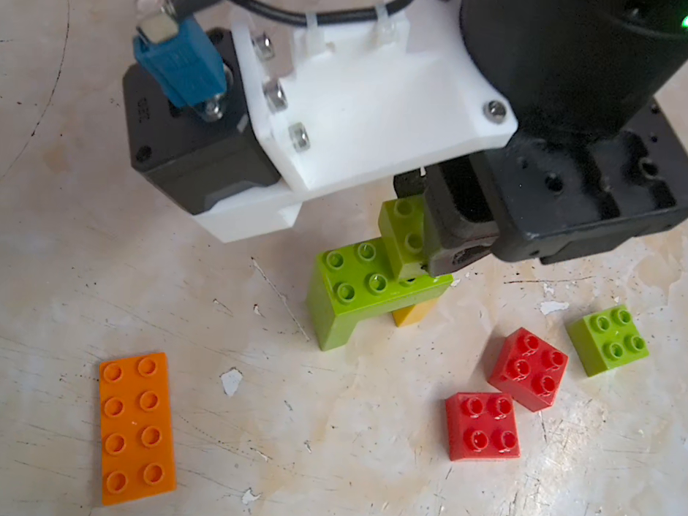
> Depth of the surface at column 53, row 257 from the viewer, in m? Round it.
about 0.27 m
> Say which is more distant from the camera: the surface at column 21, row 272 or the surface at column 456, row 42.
the surface at column 21, row 272
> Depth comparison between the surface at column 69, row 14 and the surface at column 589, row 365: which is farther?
the surface at column 69, row 14
